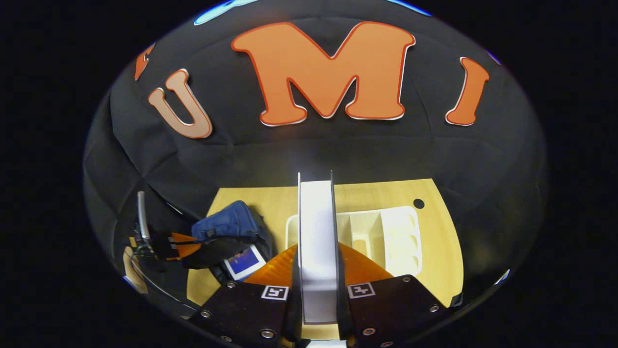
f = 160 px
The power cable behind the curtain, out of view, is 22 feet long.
Straight-line distance, pixel x=244, y=84 to the point at x=317, y=233? Report lengths in centimetres. Leave out the unit. -> 34.8
Can you see whether pixel x=379, y=225 or pixel x=381, y=175 is farther from the camera? -> pixel x=381, y=175
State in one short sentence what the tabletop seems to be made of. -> The tabletop seems to be made of light-coloured wood.
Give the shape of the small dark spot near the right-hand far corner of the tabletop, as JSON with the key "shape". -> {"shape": "round"}
Which sits in front relative to the camera, the point at x=317, y=233 or the point at x=394, y=233? -> point at x=317, y=233
Hey, which is nearer the camera, pixel x=354, y=153 or pixel x=319, y=292? -> pixel x=319, y=292
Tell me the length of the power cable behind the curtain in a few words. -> 22 feet
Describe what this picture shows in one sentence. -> A wide-angle view shows a gripper holding a white, slab-like object with dark edges over a light wooden table with a white compartmented tray, in front of a black cloth with large orange letters on it.
